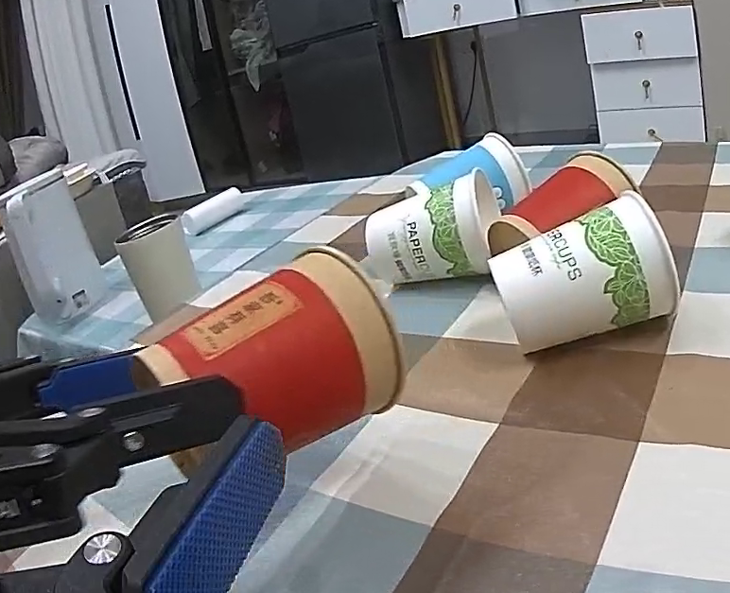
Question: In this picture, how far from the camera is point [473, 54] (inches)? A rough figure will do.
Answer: 98 in.

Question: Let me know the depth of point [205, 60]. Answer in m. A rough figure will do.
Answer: 3.22 m.

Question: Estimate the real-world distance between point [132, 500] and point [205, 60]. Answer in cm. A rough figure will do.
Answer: 340 cm.

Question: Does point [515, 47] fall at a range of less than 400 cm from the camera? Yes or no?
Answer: Yes.

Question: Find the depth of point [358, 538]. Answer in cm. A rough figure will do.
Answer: 22 cm.

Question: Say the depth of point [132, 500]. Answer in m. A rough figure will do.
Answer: 0.30 m.

